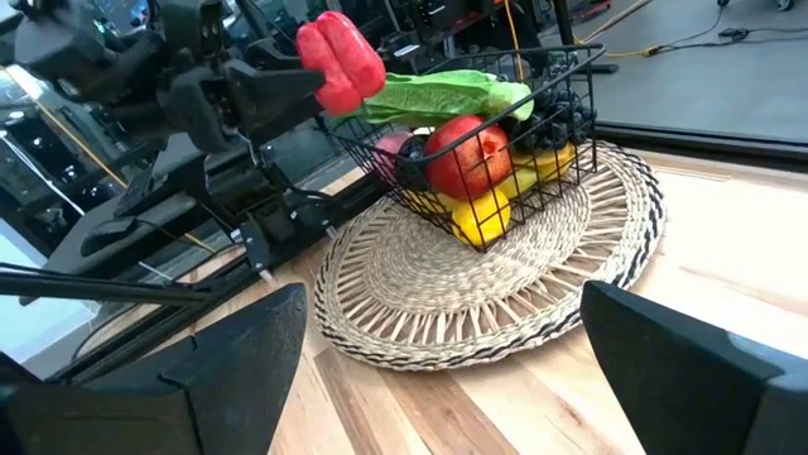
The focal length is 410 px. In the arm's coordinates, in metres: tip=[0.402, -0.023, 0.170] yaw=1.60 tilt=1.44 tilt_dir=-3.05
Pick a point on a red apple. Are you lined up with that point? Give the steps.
Red apple: pixel (467, 154)
Where the gripper would land if it went straight down: below the picture
Gap right in the picture: about 0.014 m
Gap up in the picture: about 0.254 m
Picture right, in the arm's axes = (cos(yaw), sin(yaw)) = (cos(1.60), sin(1.60)) = (-0.029, 1.000)
Picture up, in the arm's axes = (-sin(yaw), cos(yaw)) = (-1.000, -0.029)
Move = gap right * picture right + gap up * picture up = 0.014 * (-0.029, 1.000) + 0.254 * (-1.000, -0.029) = (-0.254, 0.007) m
Goal = tip + move = (0.402, -0.023) + (-0.254, 0.007) = (0.148, -0.016) m
Length of the move = sqrt((-0.254)^2 + 0.007^2) = 0.254 m
Lined up (within 0.02 m)? 0.254 >= 0.02, so no
